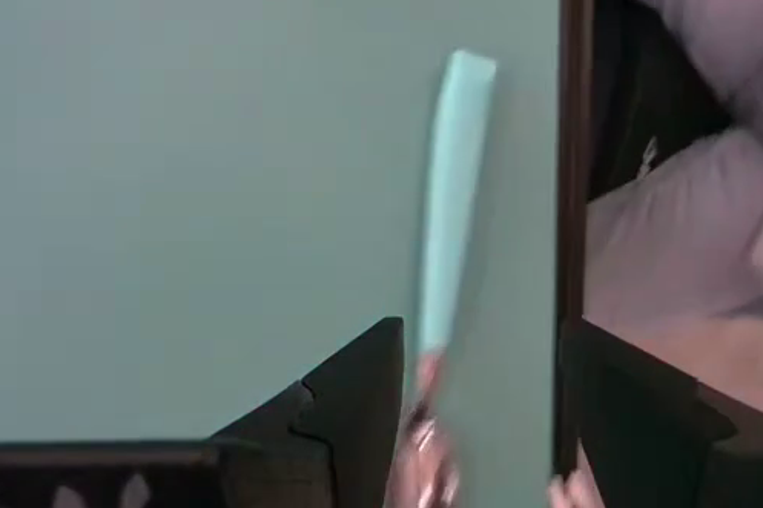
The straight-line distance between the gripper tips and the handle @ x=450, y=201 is 9.0 cm.
